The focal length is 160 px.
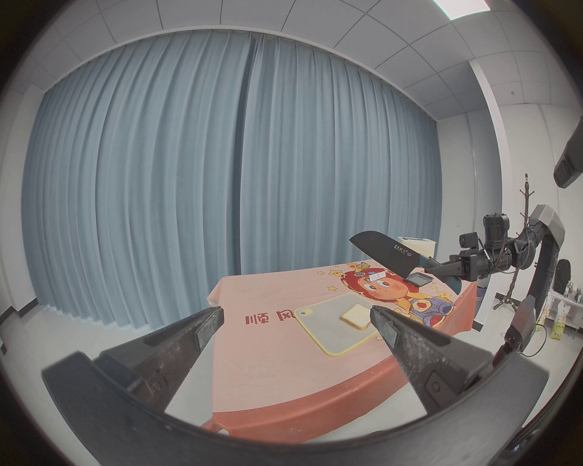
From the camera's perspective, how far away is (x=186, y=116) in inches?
33.66

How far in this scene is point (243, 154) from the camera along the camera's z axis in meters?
1.018

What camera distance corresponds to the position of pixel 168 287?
102.4cm

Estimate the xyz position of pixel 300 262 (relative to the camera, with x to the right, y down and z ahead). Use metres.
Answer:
(0.074, 0.260, 1.352)

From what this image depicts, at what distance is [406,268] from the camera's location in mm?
289

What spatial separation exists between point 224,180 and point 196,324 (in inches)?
43.77

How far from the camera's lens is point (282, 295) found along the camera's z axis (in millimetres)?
541

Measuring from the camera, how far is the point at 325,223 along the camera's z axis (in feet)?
4.476

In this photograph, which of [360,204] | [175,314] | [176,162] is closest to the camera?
[176,162]

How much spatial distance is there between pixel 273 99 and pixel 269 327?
1.469 m

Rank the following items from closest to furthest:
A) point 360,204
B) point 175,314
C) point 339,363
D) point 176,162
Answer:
1. point 339,363
2. point 176,162
3. point 175,314
4. point 360,204

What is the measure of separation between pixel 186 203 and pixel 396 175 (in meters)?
2.128

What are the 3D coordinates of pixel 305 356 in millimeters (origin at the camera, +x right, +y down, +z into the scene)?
(29, 266, 282)

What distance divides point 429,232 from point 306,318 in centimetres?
273.8

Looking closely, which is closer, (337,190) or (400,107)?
(337,190)

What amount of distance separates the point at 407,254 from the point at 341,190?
118.4cm

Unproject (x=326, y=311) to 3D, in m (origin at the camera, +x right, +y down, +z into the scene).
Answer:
(0.105, 0.240, 0.444)

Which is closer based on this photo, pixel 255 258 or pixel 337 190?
pixel 255 258

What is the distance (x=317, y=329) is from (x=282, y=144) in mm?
1250

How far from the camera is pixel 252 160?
42.60 inches

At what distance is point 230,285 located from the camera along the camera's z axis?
1.956ft

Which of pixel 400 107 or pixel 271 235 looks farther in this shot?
pixel 400 107

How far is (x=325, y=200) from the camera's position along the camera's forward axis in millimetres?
1331
